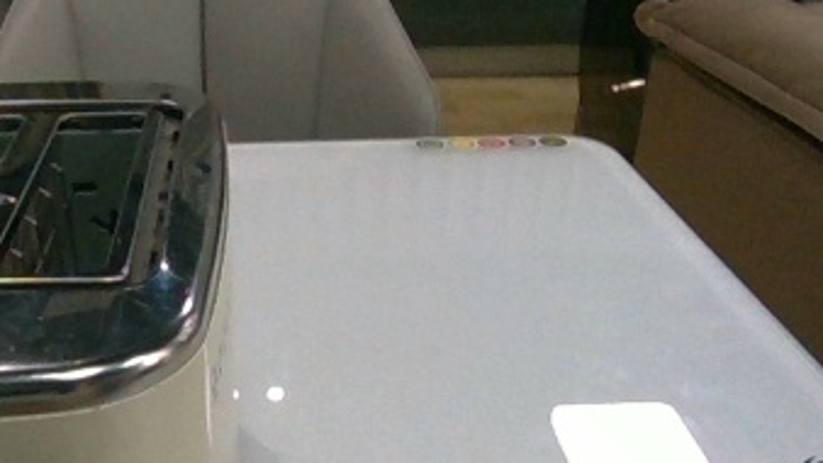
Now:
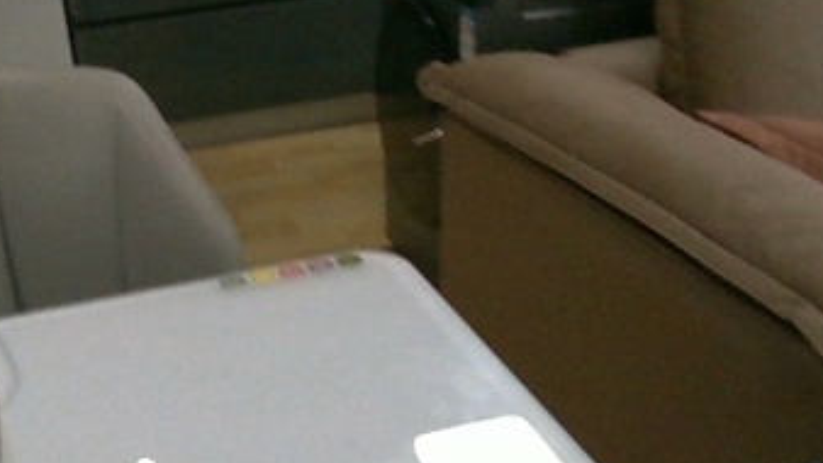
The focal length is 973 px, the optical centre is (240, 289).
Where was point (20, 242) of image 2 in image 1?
[218, 90]
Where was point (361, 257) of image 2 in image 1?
[566, 140]
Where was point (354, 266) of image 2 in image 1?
[557, 147]
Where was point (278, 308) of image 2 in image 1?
[474, 170]
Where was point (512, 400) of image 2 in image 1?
[717, 279]
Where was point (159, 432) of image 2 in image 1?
[343, 255]
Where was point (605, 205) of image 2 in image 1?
out of view
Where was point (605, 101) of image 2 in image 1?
out of view
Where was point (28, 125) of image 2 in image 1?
out of view
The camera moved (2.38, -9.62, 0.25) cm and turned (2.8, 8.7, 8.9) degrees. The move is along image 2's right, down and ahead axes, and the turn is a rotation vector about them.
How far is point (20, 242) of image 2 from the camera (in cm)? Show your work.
In image 1: (218, 90)
Lens distortion: small
With the camera's turn undone = (218, 90) rotated by (-2.8, -8.7, -8.9) degrees = (43, 153)
Shift in y = 153 - 242 = -89 px
Pixels from centre = 153 - 289 = -136 px
Depth = (focal length · move down - pixels from centre · move ahead) / shift = (973 · (-9.62) - (-136) · 0.25) / (-89) = (-9360.26 - (-34)) / (-89) = -9326.26 / (-89) = 104.8 cm
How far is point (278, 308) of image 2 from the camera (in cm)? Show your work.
In image 1: (474, 170)
Lens distortion: small
With the camera's turn undone = (474, 170) rotated by (-2.8, -8.7, -8.9) degrees = (305, 198)
Shift in y = 198 - 308 = -110 px
Pixels from centre = 198 - 289 = -91 px
Depth = (focal length · move down - pixels from centre · move ahead) / shift = (973 · (-9.62) - (-91) · 0.25) / (-110) = (-9360.26 - (-22.75)) / (-110) = -9337.51 / (-110) = 84.9 cm
